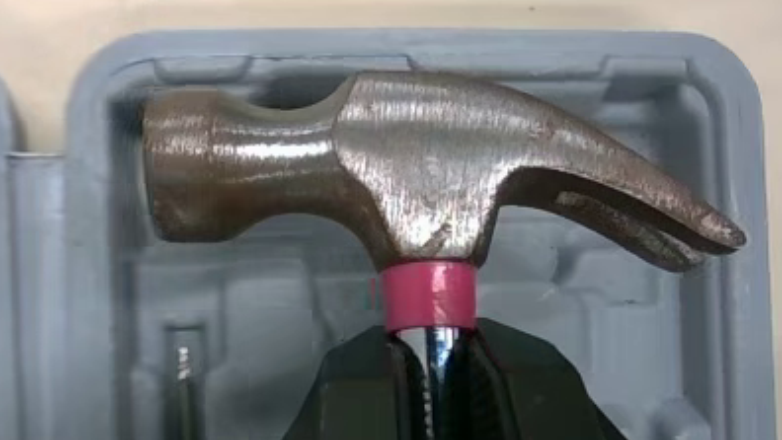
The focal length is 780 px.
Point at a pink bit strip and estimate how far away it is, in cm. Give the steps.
Pixel: (425, 293)
Edge pixels: (384, 296), (475, 294)
Size in the image = sqrt((475 - 384)**2 + (296 - 294)**2) = 91 px
Real size ~ 1.2 cm
Depth = focal length * real size / size in the image = 780 * 1.2 / 91 = 10.3 cm
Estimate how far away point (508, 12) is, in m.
0.160
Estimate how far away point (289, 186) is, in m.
0.096
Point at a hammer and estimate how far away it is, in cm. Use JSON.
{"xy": [411, 158], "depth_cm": 9.7}
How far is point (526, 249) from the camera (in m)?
0.150
